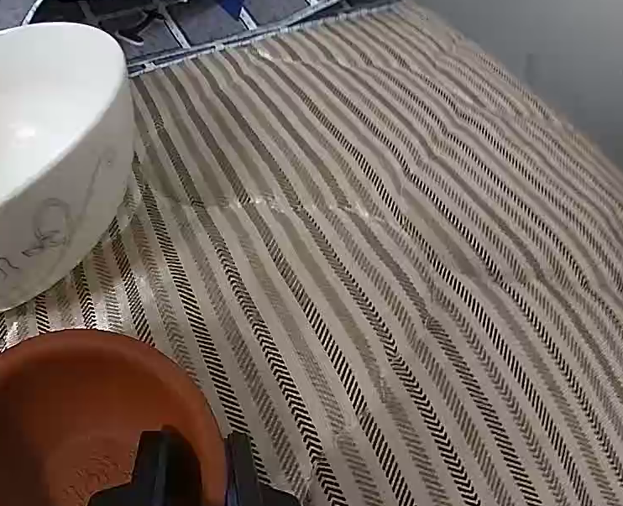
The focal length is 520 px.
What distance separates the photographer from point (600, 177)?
207 mm

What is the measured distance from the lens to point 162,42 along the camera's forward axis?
9.81 inches

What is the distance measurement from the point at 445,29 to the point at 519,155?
0.118 metres

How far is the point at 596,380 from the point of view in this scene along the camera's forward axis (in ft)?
0.473

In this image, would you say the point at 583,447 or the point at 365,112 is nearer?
the point at 583,447

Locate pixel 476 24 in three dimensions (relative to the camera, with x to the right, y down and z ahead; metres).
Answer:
(0.157, -0.205, 0.420)

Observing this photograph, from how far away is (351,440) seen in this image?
130 mm

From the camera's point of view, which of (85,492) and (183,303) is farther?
(183,303)

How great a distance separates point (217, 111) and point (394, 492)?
171 millimetres

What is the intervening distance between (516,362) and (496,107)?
0.444 ft

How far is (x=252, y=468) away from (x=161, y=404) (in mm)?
28

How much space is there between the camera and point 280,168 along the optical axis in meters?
0.197

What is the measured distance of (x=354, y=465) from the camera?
4.96 inches

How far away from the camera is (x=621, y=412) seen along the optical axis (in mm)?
138

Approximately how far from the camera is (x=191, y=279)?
0.162 metres

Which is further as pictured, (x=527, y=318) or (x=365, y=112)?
(x=365, y=112)

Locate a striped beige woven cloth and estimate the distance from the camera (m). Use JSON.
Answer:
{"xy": [437, 292], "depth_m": 0.163}

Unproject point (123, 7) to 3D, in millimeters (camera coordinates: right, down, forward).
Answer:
(-94, -137, 247)
